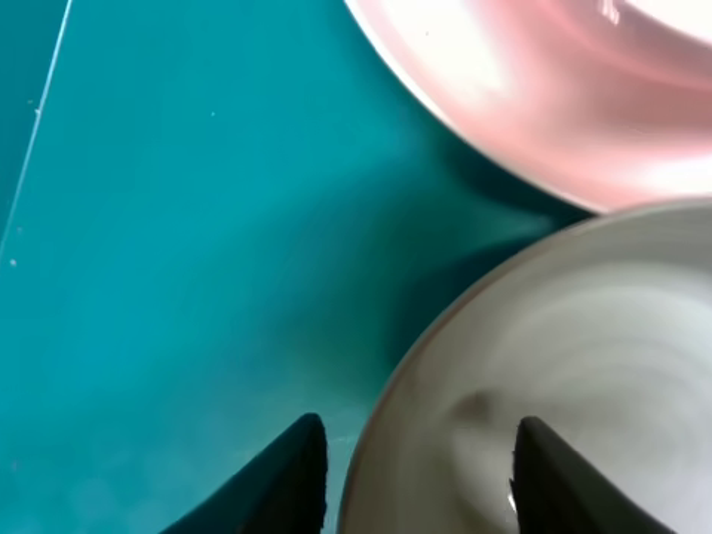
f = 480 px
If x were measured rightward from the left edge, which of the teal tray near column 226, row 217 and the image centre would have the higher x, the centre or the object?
the centre
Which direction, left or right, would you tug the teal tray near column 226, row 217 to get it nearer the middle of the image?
right
